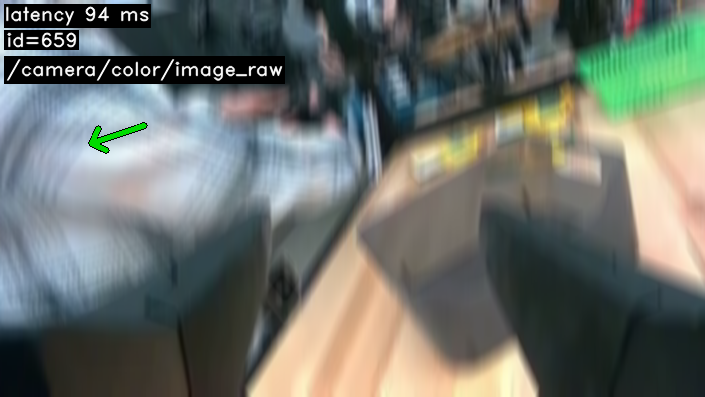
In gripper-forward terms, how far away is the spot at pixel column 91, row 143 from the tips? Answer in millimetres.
246
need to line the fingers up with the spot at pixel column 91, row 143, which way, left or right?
left
